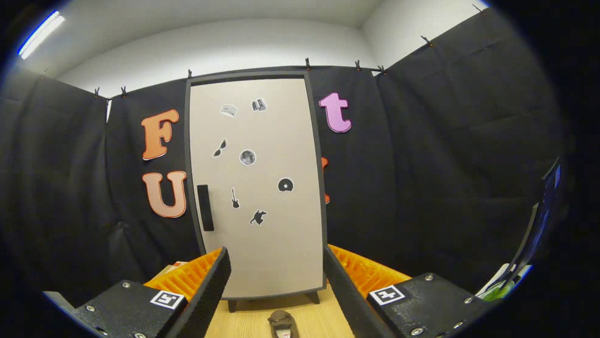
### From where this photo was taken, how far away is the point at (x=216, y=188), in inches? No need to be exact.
19 inches

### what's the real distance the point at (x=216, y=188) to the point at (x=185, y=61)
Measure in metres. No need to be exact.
1.37 metres

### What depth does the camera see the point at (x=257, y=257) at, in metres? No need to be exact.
0.51 metres

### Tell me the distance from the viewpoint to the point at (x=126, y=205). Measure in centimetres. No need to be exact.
87 centimetres

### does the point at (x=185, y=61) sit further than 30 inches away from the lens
yes

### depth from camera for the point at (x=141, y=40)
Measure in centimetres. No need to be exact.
104 centimetres

